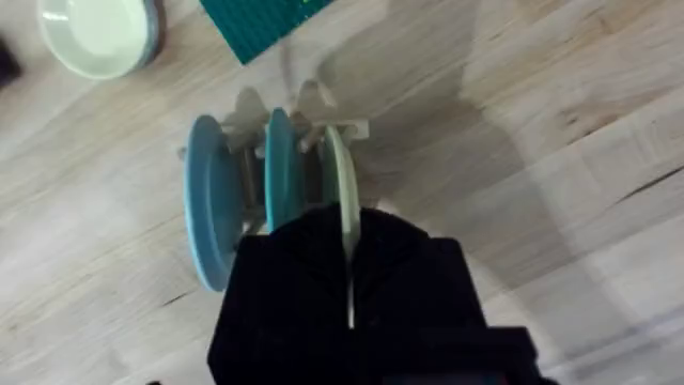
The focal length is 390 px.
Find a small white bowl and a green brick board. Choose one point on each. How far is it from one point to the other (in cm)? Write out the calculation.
Small white bowl: pixel (102, 31), depth ≈ 28.5 cm
Green brick board: pixel (271, 21), depth ≈ 28.0 cm
Offset in the image plane ≈ 12.5 cm
Depth offset = 28.5 − 28.0 = 0.5 cm
Straight-line distance = √(offset in the image plane² + depth offset²) = √(12.5² + 0.5²) = 12.5 cm
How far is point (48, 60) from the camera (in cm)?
30.6
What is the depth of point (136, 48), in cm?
28.1
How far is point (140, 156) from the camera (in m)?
0.322
